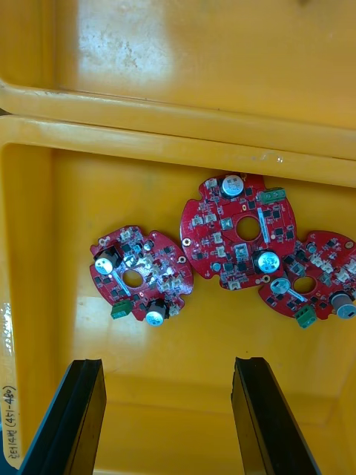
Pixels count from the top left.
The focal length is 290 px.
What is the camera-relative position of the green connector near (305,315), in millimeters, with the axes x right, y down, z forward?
(121, 77, 260)
